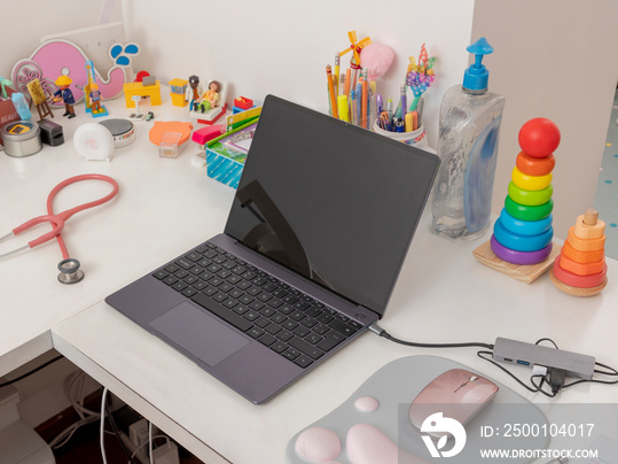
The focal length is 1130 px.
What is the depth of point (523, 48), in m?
1.647
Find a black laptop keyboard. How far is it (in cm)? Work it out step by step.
Pixel: (258, 304)
Edges: (171, 263), (338, 343)
Size in the image = √((338 - 171)² + (343 - 263)²) = 185 px
Actual size ≈ 23.4 cm
Depth = focal length × actual size / size in the image = 1130 × 23.4 / 185 = 142.9 cm
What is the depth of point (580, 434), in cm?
123.5
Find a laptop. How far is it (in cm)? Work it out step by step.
Pixel: (291, 254)
Edges: (193, 360), (394, 141)
Size in the image = √((394 - 193)² + (360 - 141)²) = 297 px
Actual size ≈ 37.6 cm
Depth = focal length × actual size / size in the image = 1130 × 37.6 / 297 = 143.1 cm
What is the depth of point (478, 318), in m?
1.394
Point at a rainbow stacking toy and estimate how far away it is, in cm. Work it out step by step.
Pixel: (529, 199)
Edges: (518, 264), (542, 118)
Size in the image = √((542 - 518)² + (264 - 118)²) = 148 px
Actual size ≈ 19.1 cm
Depth = focal length × actual size / size in the image = 1130 × 19.1 / 148 = 145.8 cm
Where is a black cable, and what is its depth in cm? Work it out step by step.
Pixel: (427, 345)
Edges: (368, 327), (492, 348)
Size in the image = √((492 - 368)² + (348 - 327)²) = 126 px
Actual size ≈ 15.3 cm
Depth = focal length × actual size / size in the image = 1130 × 15.3 / 126 = 137.2 cm
